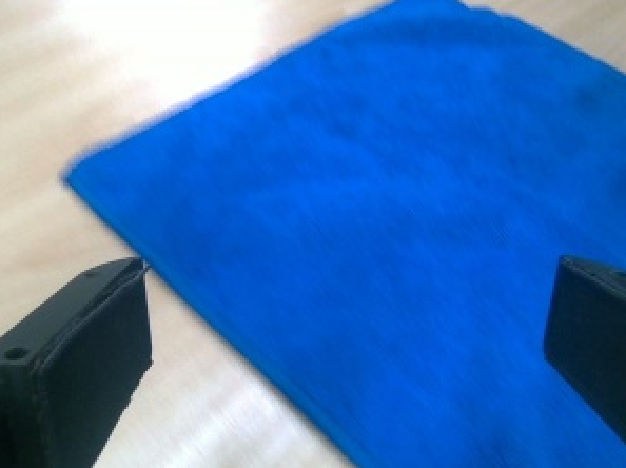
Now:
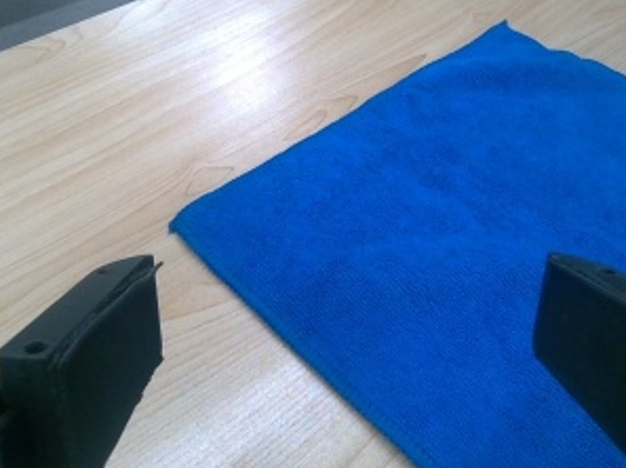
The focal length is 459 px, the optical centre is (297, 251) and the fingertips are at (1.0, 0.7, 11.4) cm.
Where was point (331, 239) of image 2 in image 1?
[229, 187]
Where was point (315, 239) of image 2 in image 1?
[212, 187]
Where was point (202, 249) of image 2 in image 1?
[95, 201]
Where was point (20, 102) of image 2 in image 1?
out of view
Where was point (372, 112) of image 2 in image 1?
[283, 67]
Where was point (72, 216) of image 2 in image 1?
out of view
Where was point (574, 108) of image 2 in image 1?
[488, 60]
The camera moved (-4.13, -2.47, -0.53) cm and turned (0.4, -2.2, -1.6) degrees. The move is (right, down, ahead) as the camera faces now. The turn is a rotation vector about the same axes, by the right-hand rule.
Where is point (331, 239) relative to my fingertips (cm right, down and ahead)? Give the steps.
In image 1: (229, 187)
Lens distortion: small
Corrected for the turn = (229, 187) rotated by (-0.4, 2.2, 1.6) degrees = (249, 189)
Shift in x = 249 - 331 = -82 px
Pixels from centre = 249 - 297 = -48 px
Depth = (focal length × move right - pixels from centre × move ahead) / shift = (459 × (-4.13) - (-48) × (-0.53)) / (-82) = (-1895.67 - 25.44) / (-82) = -1921.11 / (-82) = 23.4 cm
Right of the camera = (x - centre x) × depth / focal length = (331 - 297) × 23.4 / 459 = 1.7 cm
Down from the camera = (y - centre y) × depth / focal length = (239 - 251) × 23.4 / 459 = -0.6 cm
From the fingertips = (right, down, depth) - fingertips = (1.7, -0.6, 23.4) - (1.0, 0.7, 11.4) = (0.7, -1.3, 12.0) cm
Between the fingers? no
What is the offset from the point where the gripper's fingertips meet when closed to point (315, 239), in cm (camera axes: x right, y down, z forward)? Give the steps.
In image 1: (212, 187)
Lens distortion: small
Corrected for the turn = (212, 187) rotated by (-0.4, 2.2, 1.6) degrees = (232, 189)
Shift in x = 232 - 315 = -83 px
Pixels from centre = 232 - 297 = -65 px
Depth = (focal length × move right - pixels from centre × move ahead) / shift = (459 × (-4.13) - (-65) × (-0.53)) / (-83) = (-1895.67 - 34.45) / (-83) = -1930.12 / (-83) = 23.3 cm
Right of the camera = (x - centre x) × depth / focal length = (315 - 297) × 23.3 / 459 = 0.9 cm
Down from the camera = (y - centre y) × depth / focal length = (239 - 251) × 23.3 / 459 = -0.6 cm
From the fingertips = (right, down, depth) - fingertips = (0.9, -0.6, 23.3) - (1.0, 0.7, 11.4) = (-0.1, -1.3, 11.9) cm
Between the fingers? no
